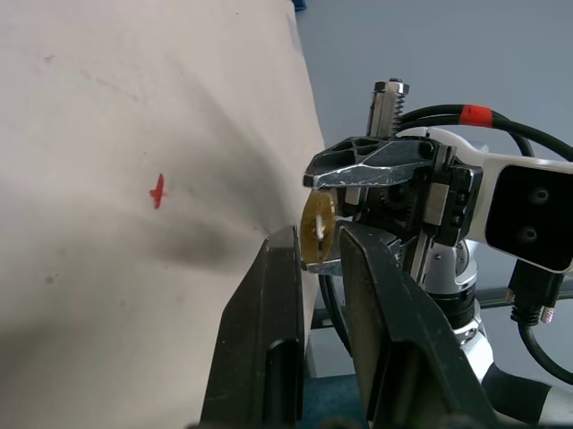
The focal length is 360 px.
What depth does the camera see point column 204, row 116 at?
8.0 inches
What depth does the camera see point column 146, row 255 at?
5.2 inches
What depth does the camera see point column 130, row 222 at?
5.0 inches
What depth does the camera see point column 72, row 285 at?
4.0 inches
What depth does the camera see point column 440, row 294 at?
11.5 inches
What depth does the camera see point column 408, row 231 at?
6.5 inches
